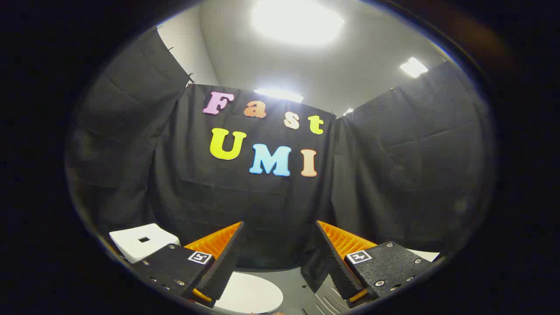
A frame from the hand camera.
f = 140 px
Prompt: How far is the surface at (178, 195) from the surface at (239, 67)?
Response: ~3.03 metres.

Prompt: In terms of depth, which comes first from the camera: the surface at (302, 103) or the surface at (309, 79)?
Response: The surface at (302, 103).

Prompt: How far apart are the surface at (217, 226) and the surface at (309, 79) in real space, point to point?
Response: ~3.23 metres.

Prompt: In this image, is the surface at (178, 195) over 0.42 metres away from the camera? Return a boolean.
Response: True

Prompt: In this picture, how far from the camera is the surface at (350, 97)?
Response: ~2.76 metres.

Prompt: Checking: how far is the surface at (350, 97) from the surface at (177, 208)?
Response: ~3.74 metres.

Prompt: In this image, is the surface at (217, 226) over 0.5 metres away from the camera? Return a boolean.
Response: True

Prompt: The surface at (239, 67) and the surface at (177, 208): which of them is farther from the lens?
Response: The surface at (239, 67).

